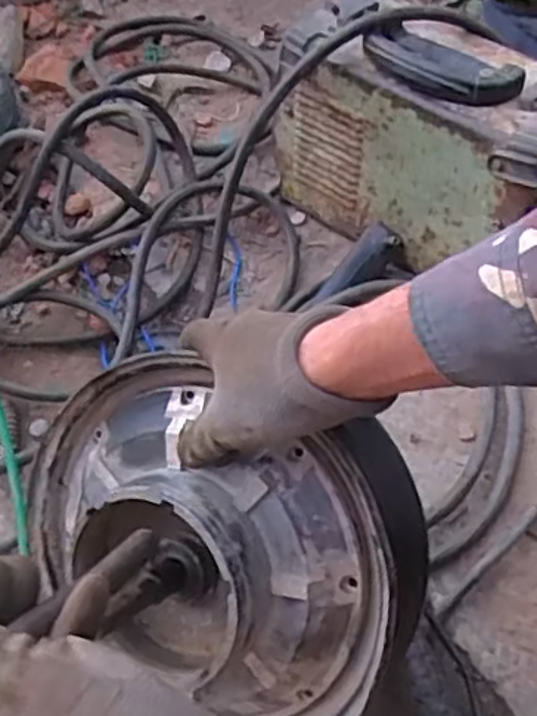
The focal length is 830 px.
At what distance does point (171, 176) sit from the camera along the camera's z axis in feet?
2.948

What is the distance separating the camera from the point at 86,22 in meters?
1.044

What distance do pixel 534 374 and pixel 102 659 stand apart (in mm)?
216

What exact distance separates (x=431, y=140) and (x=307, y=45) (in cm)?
14.4

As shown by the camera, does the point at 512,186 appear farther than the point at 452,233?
No

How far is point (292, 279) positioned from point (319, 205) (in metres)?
0.081

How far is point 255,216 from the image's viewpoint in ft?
2.834

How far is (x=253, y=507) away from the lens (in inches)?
19.24

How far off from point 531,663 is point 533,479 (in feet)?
0.471

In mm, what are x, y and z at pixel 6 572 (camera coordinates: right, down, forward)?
(-123, 100, 389)

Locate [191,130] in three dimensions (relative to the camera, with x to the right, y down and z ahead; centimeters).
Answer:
(-9.0, -26.2, 93.9)

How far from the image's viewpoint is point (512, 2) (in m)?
0.968

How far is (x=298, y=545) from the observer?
480mm

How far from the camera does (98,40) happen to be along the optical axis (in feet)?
3.276

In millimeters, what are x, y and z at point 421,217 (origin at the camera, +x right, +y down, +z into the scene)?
(138, -128, 750)

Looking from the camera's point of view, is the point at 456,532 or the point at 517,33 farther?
the point at 517,33

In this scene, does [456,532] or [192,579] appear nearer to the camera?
[192,579]

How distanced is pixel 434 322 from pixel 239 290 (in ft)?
1.516

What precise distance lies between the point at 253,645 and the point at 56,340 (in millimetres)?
383

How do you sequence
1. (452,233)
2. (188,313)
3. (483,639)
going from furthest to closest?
(188,313)
(452,233)
(483,639)

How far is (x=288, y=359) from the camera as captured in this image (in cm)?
40.8

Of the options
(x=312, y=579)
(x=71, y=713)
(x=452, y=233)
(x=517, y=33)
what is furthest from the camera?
(x=517, y=33)

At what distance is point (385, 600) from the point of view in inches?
18.63
